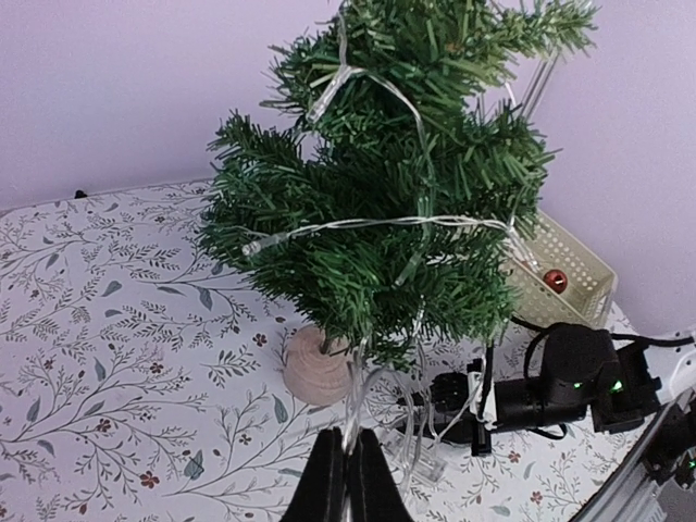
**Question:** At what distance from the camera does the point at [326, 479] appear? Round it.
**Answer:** Looks like 7 centimeters.

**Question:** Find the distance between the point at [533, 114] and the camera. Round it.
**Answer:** Estimated at 83 centimeters.

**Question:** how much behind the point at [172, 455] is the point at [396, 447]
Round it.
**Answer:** The point at [396, 447] sits 6 centimeters further back.

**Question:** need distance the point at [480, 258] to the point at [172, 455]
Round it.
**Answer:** About 33 centimeters.

